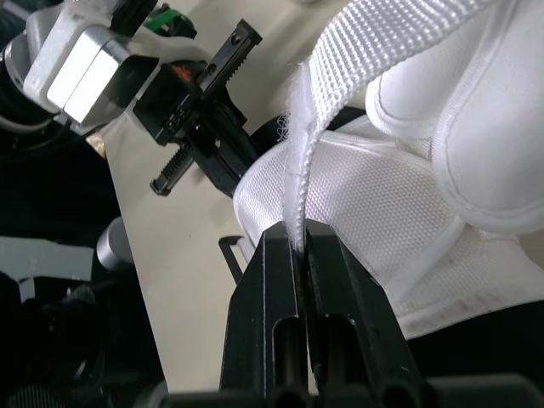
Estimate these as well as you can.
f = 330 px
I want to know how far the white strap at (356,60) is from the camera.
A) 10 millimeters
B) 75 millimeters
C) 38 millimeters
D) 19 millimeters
B) 75 millimeters
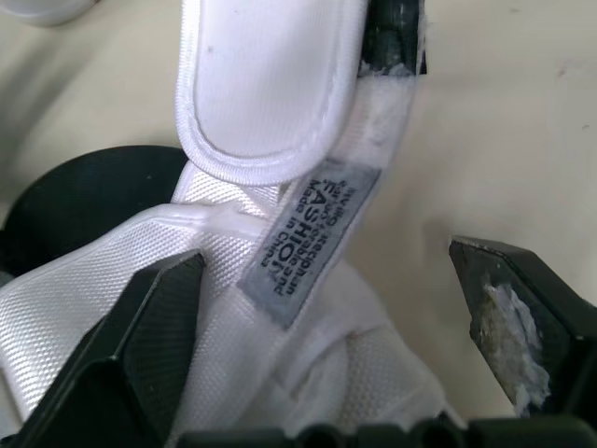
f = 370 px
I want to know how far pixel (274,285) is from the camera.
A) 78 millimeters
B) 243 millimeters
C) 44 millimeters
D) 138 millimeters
A) 78 millimeters
